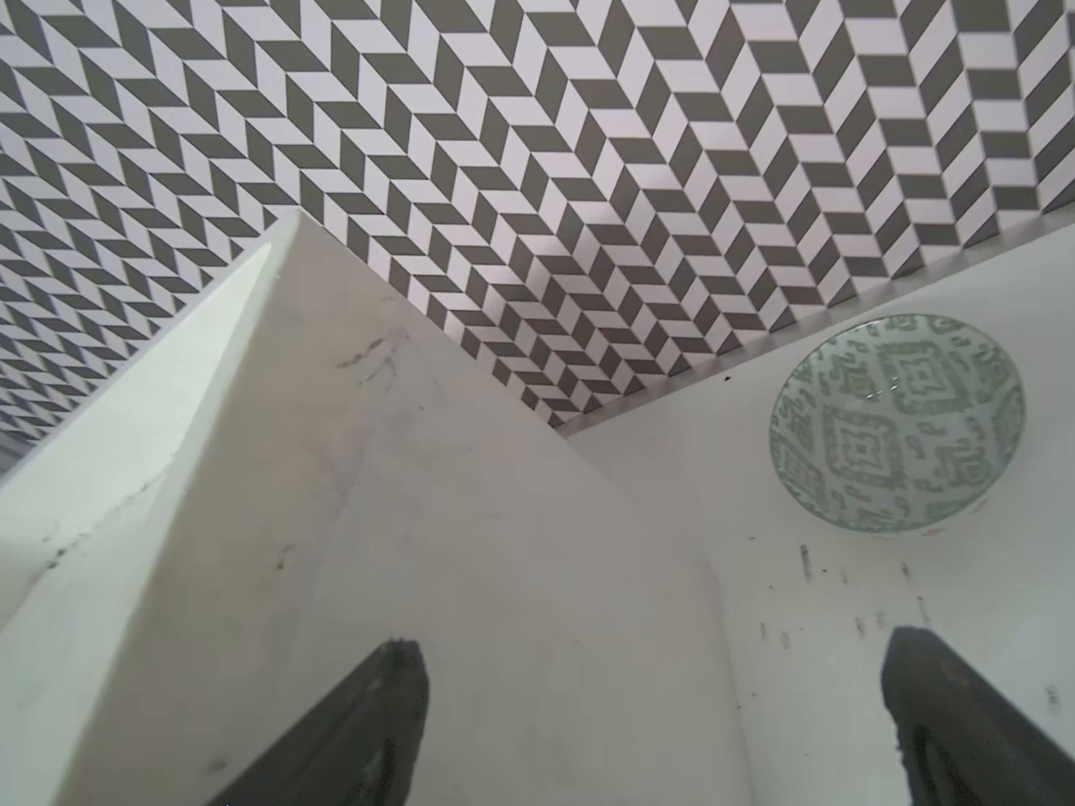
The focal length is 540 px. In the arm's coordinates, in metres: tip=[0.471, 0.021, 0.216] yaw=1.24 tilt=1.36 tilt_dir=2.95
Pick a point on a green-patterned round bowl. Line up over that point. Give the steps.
Green-patterned round bowl: pixel (896, 423)
Spot straight below the gripper: below the picture
Offset right in the picture ≈ 0.063 m
Offset up in the picture ≈ 0.165 m
Picture right, in the arm's axes = (cos(yaw), sin(yaw)) = (cos(1.24), sin(1.24)) = (0.325, 0.946)
Picture up, in the arm's axes = (-sin(yaw), cos(yaw)) = (-0.946, 0.325)
Move = offset right * picture right + offset up * picture up = 0.063 * (0.325, 0.946) + 0.165 * (-0.946, 0.325) = (-0.136, 0.113) m
Target = tip + move = (0.471, 0.021) + (-0.136, 0.113) = (0.335, 0.134) m
Distance to move = sqrt((-0.136)^2 + 0.113^2) = 0.177 m
Lined up before moving (within 0.02 m)? 0.177 >= 0.02, so no
